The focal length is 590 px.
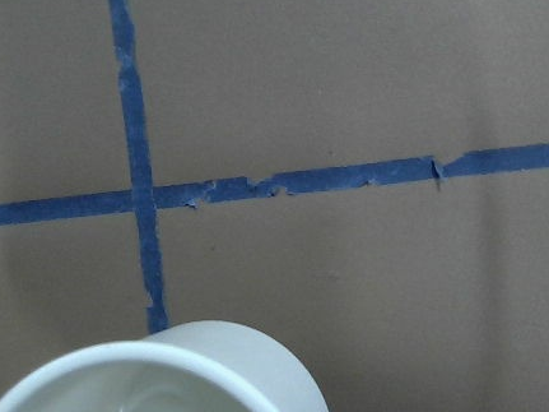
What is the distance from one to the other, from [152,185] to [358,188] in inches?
3.55

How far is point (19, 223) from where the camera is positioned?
10.52 inches

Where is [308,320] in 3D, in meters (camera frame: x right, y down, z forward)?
(0.015, 0.049, 0.255)

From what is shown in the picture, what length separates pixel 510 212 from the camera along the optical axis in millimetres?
243

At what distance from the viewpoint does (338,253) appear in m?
0.252

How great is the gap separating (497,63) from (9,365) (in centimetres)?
25.3

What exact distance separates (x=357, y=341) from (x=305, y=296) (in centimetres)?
2.9

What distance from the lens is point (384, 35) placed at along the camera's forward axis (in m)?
0.245

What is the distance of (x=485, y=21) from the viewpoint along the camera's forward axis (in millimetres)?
240

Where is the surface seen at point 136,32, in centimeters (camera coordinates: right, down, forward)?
(-6.0, -7.6, 25.6)

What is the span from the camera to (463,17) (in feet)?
0.791

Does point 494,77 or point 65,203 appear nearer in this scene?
point 494,77

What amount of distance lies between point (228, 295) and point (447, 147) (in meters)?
0.112

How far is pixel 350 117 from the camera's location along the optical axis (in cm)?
24.8

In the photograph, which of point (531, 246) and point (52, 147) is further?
point (52, 147)

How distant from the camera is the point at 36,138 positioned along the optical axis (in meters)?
0.264

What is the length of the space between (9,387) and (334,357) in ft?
0.495

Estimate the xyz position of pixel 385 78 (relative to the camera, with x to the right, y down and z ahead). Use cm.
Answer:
(4.6, -5.3, 24.6)

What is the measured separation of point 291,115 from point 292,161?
20 millimetres

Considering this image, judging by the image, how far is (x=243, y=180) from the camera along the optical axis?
10.03 inches
